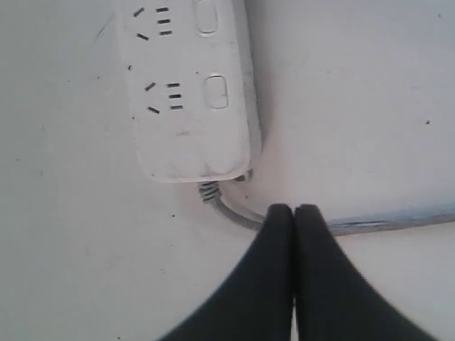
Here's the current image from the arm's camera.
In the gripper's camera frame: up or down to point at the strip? up
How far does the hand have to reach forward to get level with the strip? 136 mm
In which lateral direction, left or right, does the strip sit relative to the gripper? left
